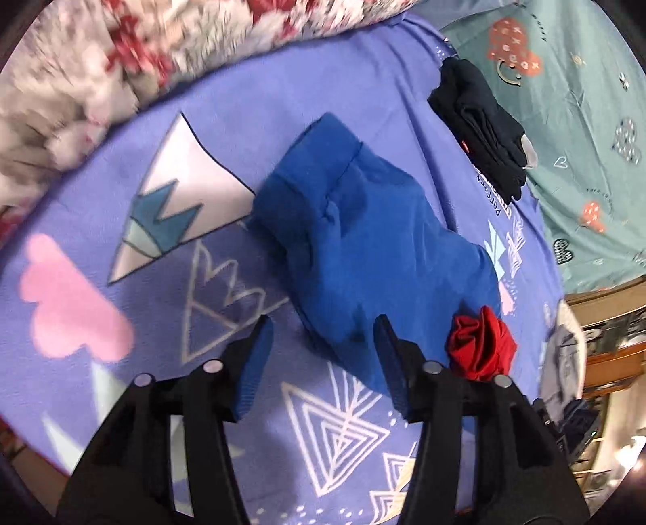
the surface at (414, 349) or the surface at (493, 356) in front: the surface at (414, 349)
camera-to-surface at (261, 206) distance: 4.7 in
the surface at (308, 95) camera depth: 7.9 in
